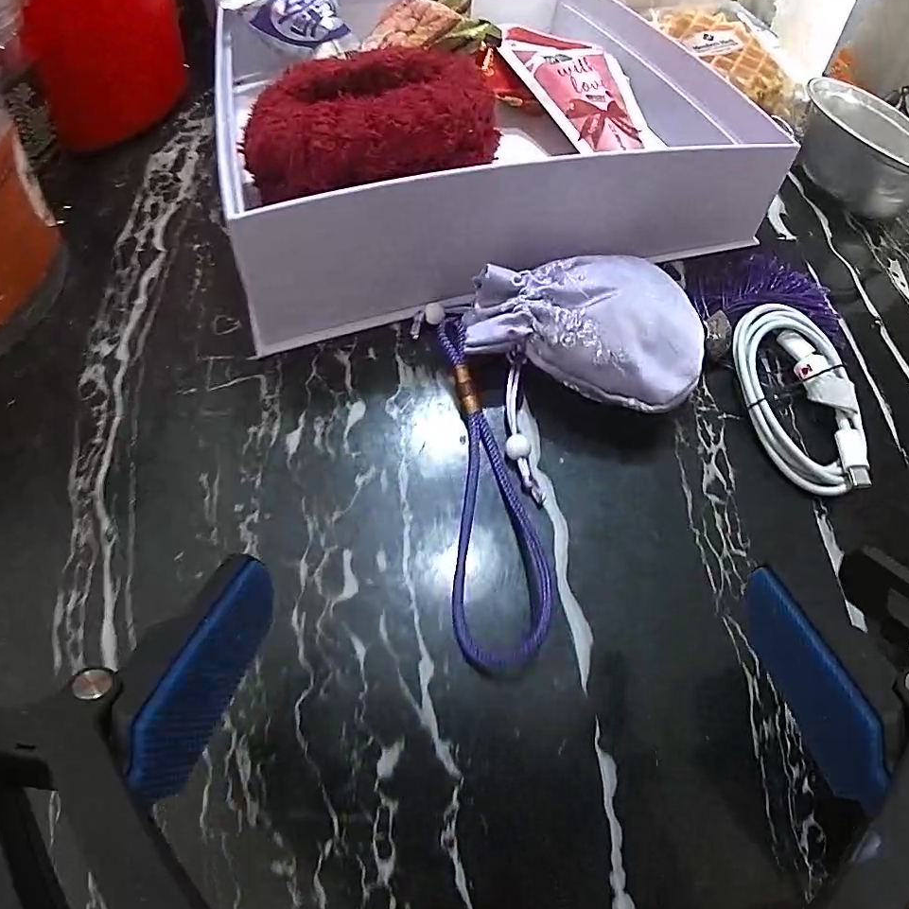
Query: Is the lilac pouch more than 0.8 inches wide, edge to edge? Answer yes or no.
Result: yes
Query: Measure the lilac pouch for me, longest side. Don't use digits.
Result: three inches
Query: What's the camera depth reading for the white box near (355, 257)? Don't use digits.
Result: seven inches
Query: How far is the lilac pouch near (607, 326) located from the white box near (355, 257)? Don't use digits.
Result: three inches
